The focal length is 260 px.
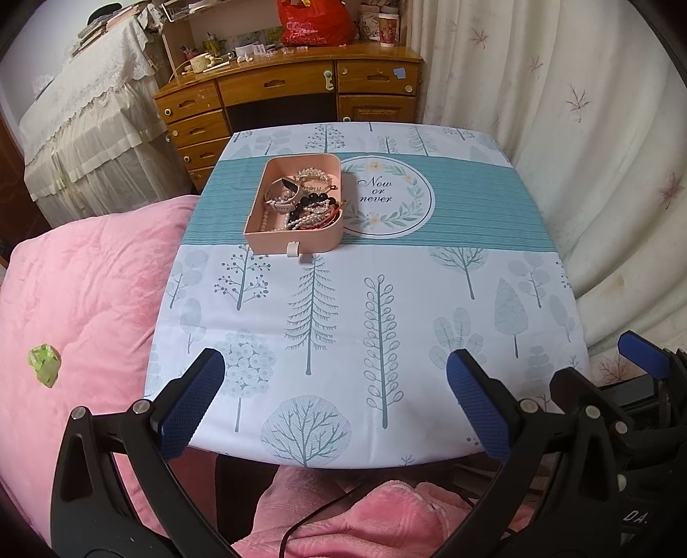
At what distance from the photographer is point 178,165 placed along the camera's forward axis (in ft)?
4.005

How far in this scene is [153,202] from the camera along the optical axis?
1.233 meters

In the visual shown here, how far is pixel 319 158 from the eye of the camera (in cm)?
43.5

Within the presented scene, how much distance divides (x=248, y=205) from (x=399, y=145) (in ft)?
1.104

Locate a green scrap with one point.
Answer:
(44,364)

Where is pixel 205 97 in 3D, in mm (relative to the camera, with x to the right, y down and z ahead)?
(-577, -759, 877)

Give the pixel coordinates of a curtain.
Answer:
[601,129]

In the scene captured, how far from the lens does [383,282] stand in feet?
1.145

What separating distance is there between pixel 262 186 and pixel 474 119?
0.675m

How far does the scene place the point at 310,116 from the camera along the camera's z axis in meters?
1.027

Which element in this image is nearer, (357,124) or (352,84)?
(357,124)

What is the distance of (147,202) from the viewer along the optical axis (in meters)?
1.229

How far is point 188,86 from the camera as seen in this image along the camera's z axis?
812mm

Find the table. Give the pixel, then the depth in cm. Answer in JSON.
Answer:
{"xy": [387, 322], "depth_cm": 32.0}

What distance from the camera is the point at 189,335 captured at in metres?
0.319

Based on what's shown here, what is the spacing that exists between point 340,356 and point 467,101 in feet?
2.630

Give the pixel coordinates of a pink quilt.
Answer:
[86, 279]

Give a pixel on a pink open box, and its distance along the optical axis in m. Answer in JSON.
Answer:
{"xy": [296, 243], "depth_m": 0.353}

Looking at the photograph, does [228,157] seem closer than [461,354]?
No

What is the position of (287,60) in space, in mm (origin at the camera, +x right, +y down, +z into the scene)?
(-193, -824, 787)

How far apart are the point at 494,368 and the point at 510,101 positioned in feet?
1.985

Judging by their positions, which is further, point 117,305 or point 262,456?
point 117,305

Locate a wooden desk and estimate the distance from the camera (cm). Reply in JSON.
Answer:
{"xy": [292, 95], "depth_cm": 92.4}
